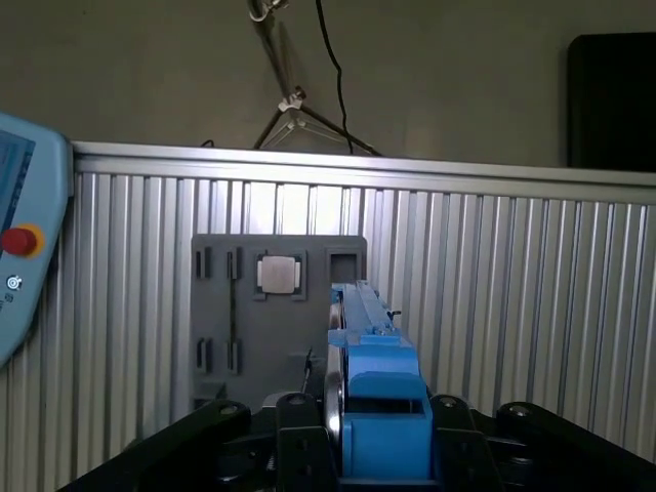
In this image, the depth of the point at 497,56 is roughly 4.2 feet.
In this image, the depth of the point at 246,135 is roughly 4.2 feet.
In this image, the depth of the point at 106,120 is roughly 4.2 feet.
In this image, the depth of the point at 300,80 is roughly 4.1 feet.
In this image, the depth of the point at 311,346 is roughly 1.6 feet.
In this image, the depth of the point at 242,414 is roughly 0.3 feet.
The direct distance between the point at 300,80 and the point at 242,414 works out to 4.2 feet.
